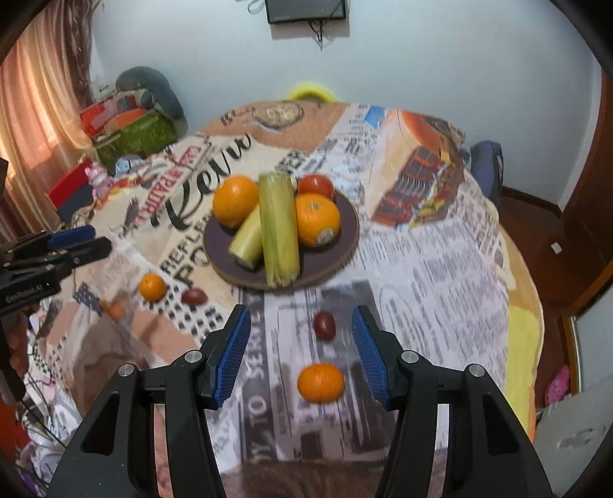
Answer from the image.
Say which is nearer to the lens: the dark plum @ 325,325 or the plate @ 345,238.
dark plum
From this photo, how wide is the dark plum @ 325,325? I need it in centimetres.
2.1
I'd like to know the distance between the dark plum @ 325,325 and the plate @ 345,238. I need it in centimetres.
10.9
